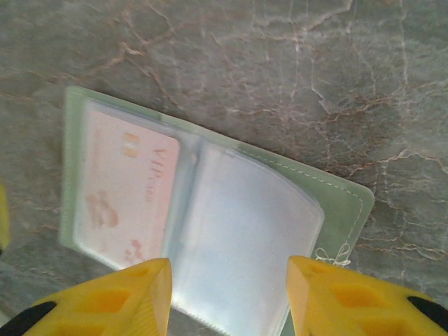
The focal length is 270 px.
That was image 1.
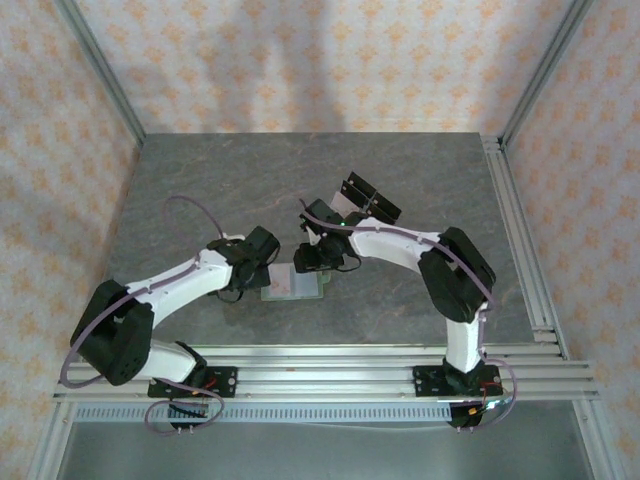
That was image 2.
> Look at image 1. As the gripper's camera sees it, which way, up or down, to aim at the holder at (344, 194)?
Up
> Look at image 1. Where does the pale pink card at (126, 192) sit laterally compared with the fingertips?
5.4 centimetres to the left
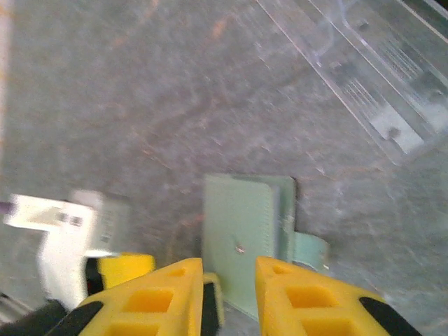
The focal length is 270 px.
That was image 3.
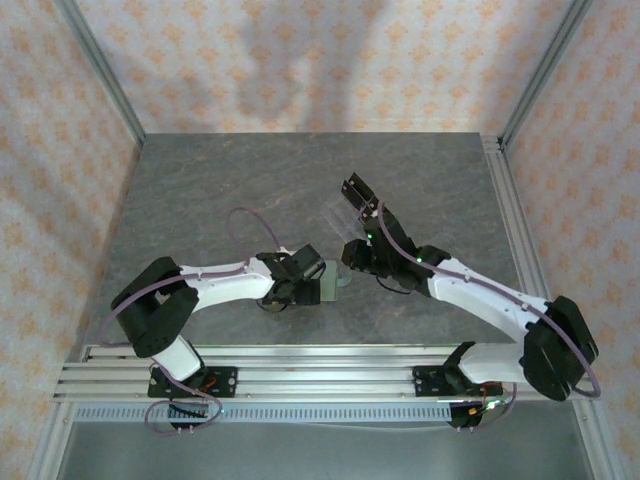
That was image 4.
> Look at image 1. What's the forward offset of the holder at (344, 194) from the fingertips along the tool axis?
2.7 centimetres
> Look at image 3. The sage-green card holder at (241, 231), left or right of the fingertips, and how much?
1.1 centimetres to the right
